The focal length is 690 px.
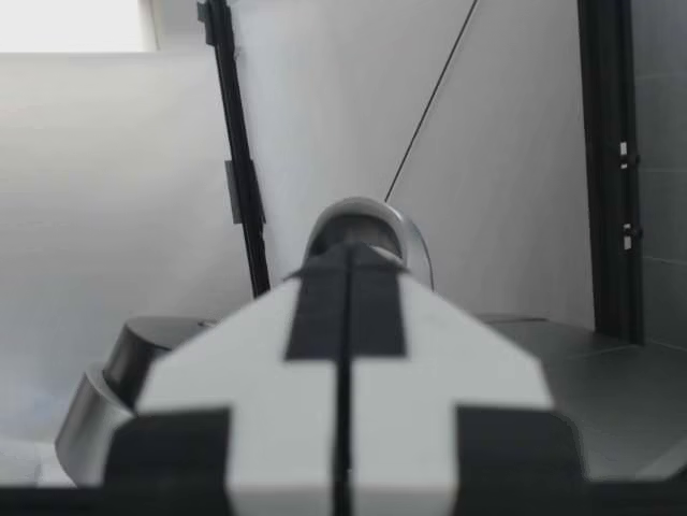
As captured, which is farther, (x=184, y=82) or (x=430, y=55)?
(x=184, y=82)

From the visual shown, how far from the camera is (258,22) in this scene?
2.483ft

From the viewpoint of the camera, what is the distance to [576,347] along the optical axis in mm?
361

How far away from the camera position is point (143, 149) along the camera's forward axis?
87.2 centimetres

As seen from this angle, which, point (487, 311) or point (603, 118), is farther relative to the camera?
point (487, 311)

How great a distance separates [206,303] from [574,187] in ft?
1.954

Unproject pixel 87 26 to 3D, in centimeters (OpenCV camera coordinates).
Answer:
(-31.1, -29.7, 84.1)

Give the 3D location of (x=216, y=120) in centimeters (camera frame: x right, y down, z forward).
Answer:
(-15.7, -18.7, 87.0)

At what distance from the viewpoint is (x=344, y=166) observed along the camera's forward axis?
67.5 centimetres

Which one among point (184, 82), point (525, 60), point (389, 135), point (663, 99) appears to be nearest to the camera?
point (663, 99)

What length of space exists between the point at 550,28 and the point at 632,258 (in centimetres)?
15.1

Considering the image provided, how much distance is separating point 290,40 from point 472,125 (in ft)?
0.952

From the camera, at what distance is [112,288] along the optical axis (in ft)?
2.971

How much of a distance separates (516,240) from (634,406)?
213mm

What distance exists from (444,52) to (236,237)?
0.463 meters

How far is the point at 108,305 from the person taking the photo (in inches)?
35.81

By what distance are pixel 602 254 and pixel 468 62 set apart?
0.582 ft

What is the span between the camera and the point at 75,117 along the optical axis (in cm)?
85.9

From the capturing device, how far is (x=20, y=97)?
851 millimetres

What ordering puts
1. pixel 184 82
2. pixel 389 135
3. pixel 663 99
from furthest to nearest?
pixel 184 82
pixel 389 135
pixel 663 99

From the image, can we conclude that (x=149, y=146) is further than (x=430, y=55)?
Yes

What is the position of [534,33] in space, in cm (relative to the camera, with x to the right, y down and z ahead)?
(12.2, -14.8, 43.1)

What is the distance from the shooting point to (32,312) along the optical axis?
0.904 metres
